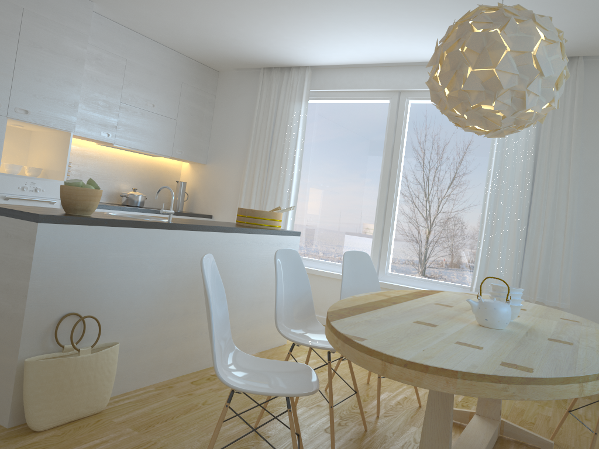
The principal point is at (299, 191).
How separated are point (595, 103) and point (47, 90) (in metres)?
4.52

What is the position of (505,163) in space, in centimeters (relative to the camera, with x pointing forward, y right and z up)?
(453, 180, 25)

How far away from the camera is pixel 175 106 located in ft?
18.9

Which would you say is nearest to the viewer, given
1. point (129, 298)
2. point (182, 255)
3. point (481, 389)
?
point (481, 389)

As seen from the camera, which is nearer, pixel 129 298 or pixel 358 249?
pixel 129 298

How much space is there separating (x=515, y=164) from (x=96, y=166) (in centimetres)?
409

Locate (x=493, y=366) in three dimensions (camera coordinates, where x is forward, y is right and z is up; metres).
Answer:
(1.53, 0.57, -0.52)

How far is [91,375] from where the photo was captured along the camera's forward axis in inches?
96.8

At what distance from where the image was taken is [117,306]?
9.01ft

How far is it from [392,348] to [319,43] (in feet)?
12.3

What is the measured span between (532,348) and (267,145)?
14.0 feet

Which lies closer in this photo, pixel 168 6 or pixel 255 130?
pixel 168 6

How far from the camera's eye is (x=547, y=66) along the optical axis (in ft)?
7.37

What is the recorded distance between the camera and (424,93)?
511 cm

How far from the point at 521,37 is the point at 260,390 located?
180 centimetres

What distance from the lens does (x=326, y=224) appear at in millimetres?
5529

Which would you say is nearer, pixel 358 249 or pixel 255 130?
pixel 358 249

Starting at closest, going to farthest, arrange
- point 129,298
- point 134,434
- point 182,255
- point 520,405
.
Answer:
point 134,434 → point 129,298 → point 182,255 → point 520,405

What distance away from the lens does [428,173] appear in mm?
5046

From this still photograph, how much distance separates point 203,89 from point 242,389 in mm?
4849

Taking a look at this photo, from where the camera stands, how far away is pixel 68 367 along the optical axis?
2349mm

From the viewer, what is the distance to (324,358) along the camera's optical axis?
406 cm

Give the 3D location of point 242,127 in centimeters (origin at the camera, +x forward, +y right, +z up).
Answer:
(609, -67, 76)
